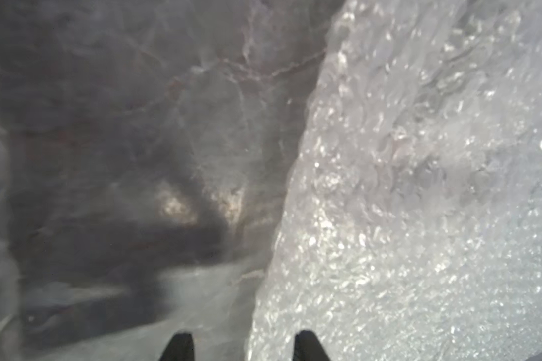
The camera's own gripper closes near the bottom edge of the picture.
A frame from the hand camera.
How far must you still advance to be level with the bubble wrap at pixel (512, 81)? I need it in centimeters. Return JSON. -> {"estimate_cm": 7.1}
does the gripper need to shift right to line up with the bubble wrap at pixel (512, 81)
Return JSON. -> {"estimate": true}
